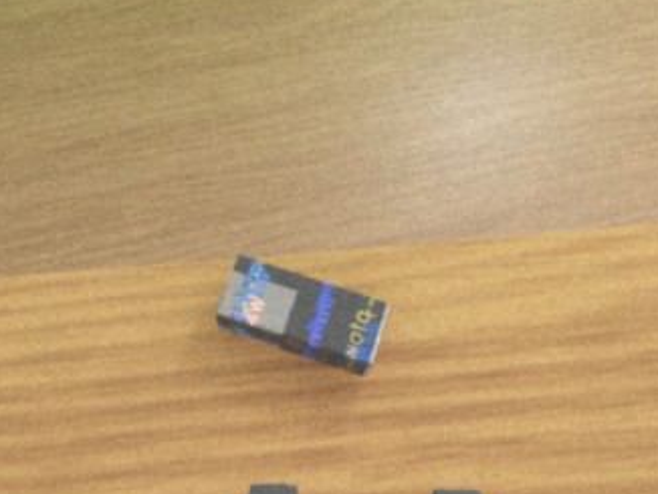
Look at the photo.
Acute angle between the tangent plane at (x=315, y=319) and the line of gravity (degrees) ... 90
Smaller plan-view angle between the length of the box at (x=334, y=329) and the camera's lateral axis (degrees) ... 18
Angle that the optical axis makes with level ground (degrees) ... 68
